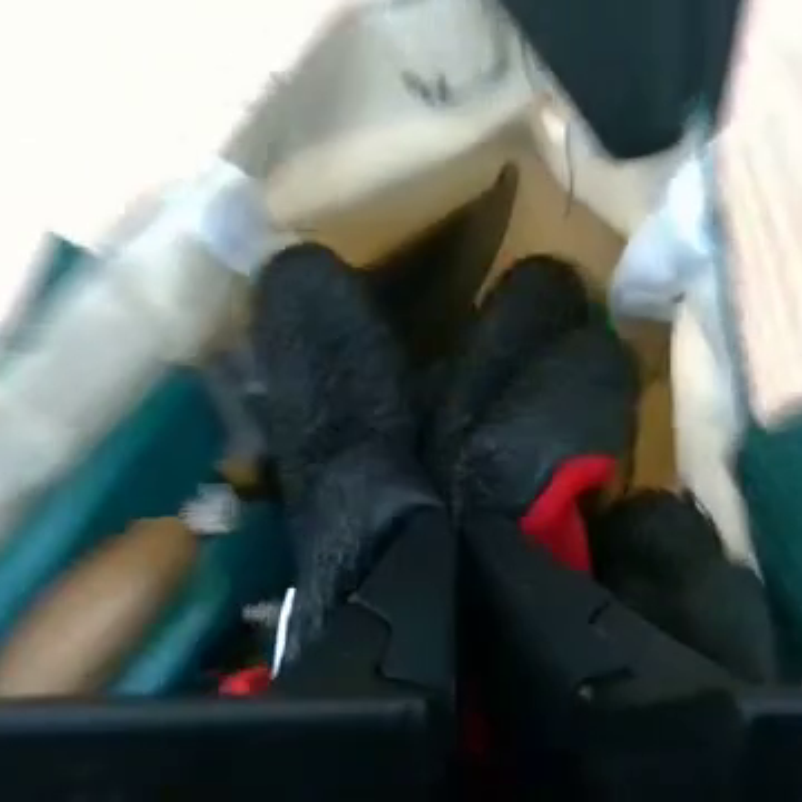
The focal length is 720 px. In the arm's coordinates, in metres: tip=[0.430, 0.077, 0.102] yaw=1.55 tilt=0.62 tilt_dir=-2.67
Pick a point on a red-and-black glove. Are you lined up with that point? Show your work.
Red-and-black glove: pixel (397, 402)
Going straight down, the gripper lands at: (533, 538)
Offset right in the picture ≈ -0.006 m
Offset up in the picture ≈ 0.020 m
Picture right, in the arm's axes = (cos(yaw), sin(yaw)) = (cos(1.55), sin(1.55)) = (0.021, 1.000)
Picture up, in the arm's axes = (-sin(yaw), cos(yaw)) = (-1.000, 0.021)
Move = offset right * picture right + offset up * picture up = -0.006 * (0.021, 1.000) + 0.020 * (-1.000, 0.021) = (-0.020, -0.006) m
Target = tip + move = (0.430, 0.077) + (-0.020, -0.006) = (0.410, 0.071) m
Distance to move = sqrt((-0.020)^2 + (-0.006)^2) = 0.021 m
Lined up (within 0.02 m)? 0.021 >= 0.02, so no
